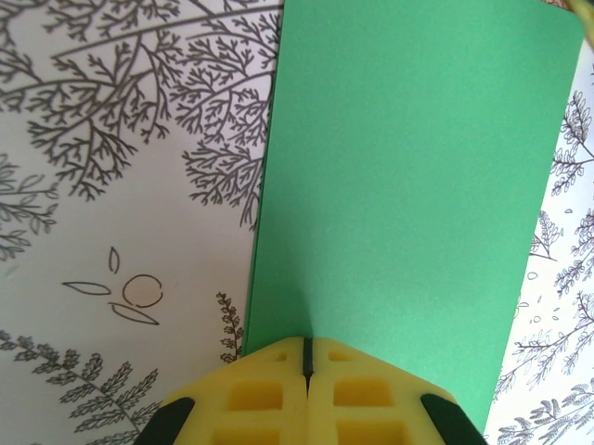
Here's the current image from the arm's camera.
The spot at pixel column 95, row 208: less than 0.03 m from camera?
no
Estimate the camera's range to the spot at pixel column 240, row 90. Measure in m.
0.069 m
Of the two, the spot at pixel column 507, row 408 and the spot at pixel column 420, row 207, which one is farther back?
the spot at pixel column 507, row 408
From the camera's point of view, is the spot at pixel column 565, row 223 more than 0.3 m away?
no
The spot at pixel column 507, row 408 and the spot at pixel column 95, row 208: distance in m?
0.176 m
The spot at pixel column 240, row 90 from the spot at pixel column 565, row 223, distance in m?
0.131 m
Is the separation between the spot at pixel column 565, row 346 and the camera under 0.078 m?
no
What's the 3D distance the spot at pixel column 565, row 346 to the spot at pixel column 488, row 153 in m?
0.119 m
